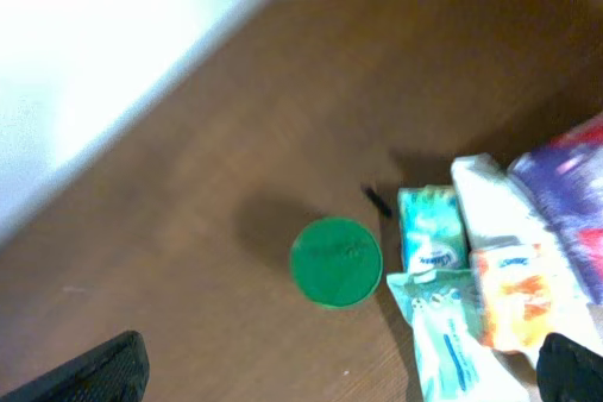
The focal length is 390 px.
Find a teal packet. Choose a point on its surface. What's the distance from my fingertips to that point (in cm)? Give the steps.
Where the fingertips would meet: pixel (337, 354), depth ≈ 9.5 cm
Teal packet: pixel (434, 249), depth ≈ 31.7 cm
Forward = object depth − fingertip depth = 31.7 − 9.5 = 22.2 cm
Right of the fingertips ≈ 8.0 cm
Down from the fingertips ≈ -0.5 cm
Total distance = √(forward² + right² + down²) = √(22.2² + 8.0² + (-0.5)²) = 23.6 cm
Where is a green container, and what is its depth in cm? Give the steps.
Pixel: (337, 261)
Edges: (290, 262), (382, 262)
Apparent size = 382 − 290 = 92 px
Actual size ≈ 6.4 cm
Distance from the camera = focal length × actual size ÷ apparent size = 390 × 6.4 ÷ 92 = 27.1 cm
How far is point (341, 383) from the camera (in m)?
0.336
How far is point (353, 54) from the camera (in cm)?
37.9
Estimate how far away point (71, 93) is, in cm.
34.1
